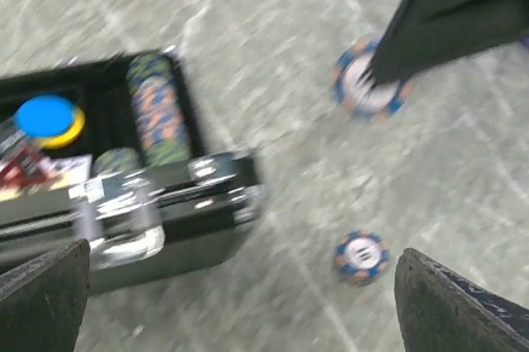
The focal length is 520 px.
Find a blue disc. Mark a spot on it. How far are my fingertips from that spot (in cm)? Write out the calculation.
Where the fingertips would meet: pixel (241, 255), depth ≈ 14.9 cm
Blue disc: pixel (44, 117), depth ≈ 48.4 cm
Forward = object depth − fingertip depth = 48.4 − 14.9 = 33.5 cm
Right of the fingertips ≈ -19.7 cm
Down from the fingertips ≈ -8.9 cm
Total distance = √(forward² + right² + down²) = √(33.5² + (-19.7)² + (-8.9)²) = 39.9 cm
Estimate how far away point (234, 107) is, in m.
0.528
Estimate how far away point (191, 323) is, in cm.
40.8
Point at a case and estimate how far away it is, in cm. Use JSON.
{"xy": [166, 218], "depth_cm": 20.3}
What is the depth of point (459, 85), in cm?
55.0
